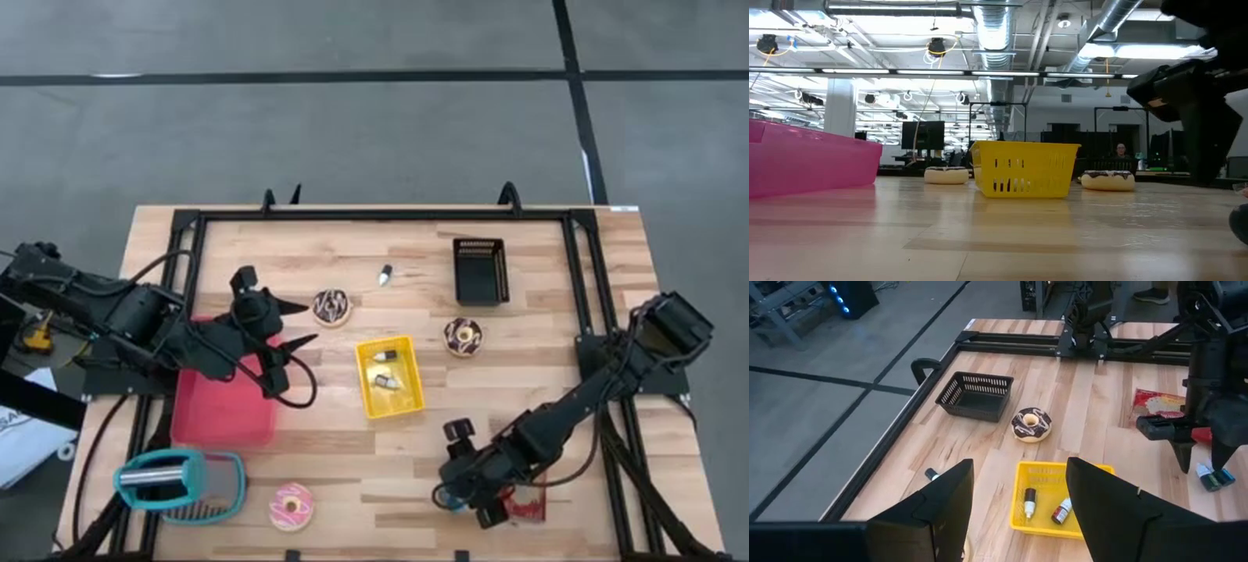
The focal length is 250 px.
* **the yellow basket at (1062, 508) lateral side:** Right.
* **gripper-frame vertical shift to the yellow basket at (1062, 508):** Down: 0.21 m.
